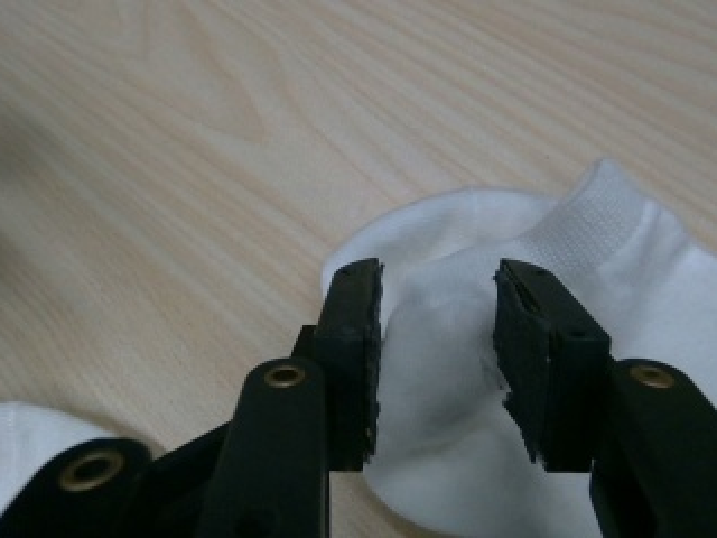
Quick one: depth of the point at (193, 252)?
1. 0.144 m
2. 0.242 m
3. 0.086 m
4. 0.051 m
1. 0.144 m
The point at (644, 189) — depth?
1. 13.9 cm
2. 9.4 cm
1. 13.9 cm
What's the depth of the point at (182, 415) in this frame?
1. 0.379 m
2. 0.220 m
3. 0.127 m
3. 0.127 m
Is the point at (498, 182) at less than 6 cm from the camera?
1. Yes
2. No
2. No
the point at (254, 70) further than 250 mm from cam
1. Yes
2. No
2. No
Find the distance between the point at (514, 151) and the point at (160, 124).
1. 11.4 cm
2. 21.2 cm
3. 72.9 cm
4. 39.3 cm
1. 11.4 cm
